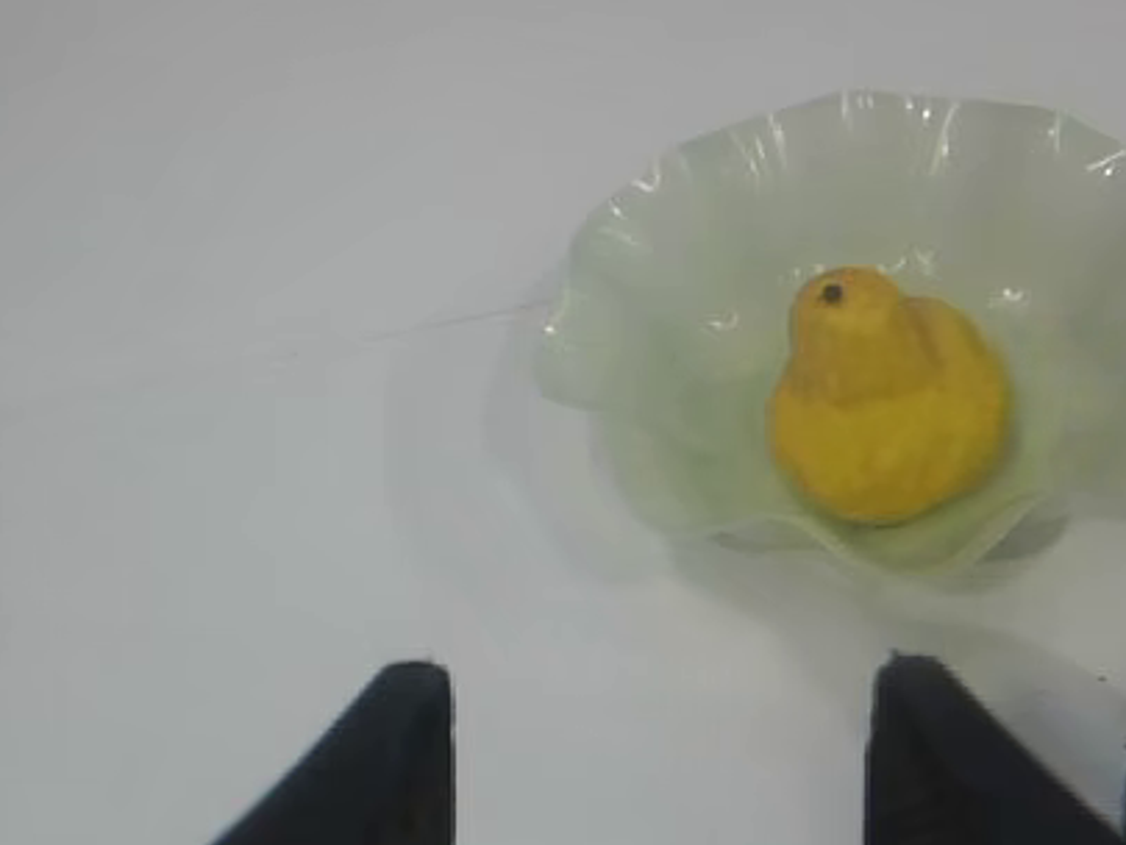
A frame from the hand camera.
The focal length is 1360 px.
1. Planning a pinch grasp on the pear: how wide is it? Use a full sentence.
The width across the pear works out to 0.069 meters.
